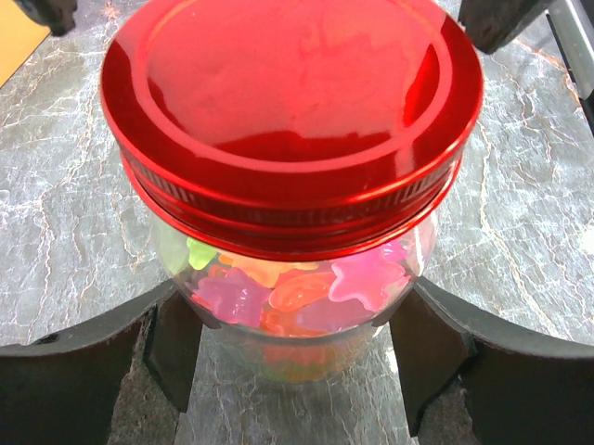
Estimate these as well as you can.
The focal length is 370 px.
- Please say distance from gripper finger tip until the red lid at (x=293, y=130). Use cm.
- Looks like 10.3 centimetres.
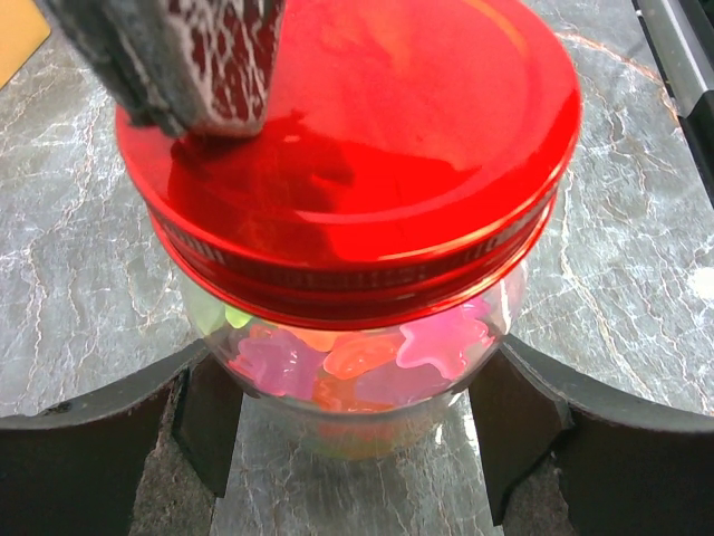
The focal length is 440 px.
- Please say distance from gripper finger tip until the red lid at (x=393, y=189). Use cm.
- Looks like 10.5 centimetres.
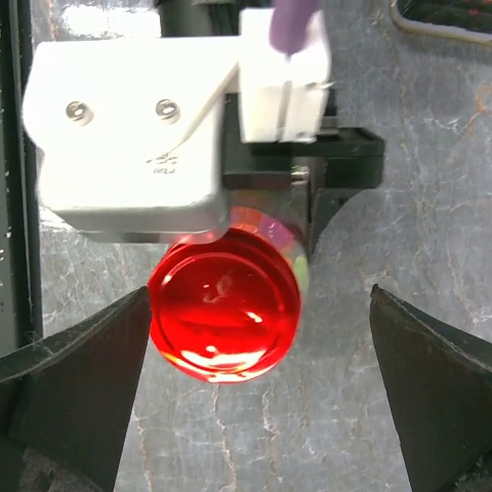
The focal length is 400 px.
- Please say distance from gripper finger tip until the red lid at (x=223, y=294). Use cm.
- Looks like 1.6 centimetres.
